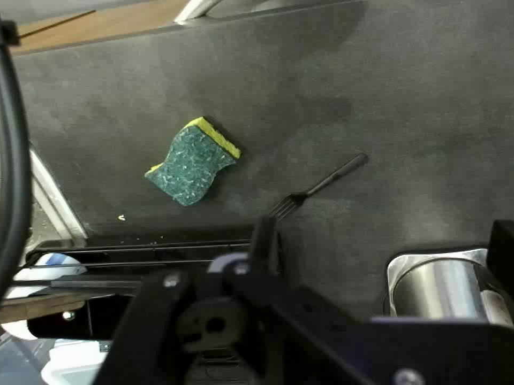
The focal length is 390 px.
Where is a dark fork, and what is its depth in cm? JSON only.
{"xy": [292, 202], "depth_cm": 54.7}
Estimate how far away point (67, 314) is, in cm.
47.6
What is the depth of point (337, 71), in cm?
44.6
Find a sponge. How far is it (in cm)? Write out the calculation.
Pixel: (201, 153)
Edges: (171, 144), (212, 181)
Apparent span = √((212 - 171)² + (181 - 144)²) = 55 px
Real span ≈ 6.8 cm
Distance = focal length · real span / apparent span = 390 · 6.8 / 55 = 48.2 cm
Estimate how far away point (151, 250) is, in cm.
56.6
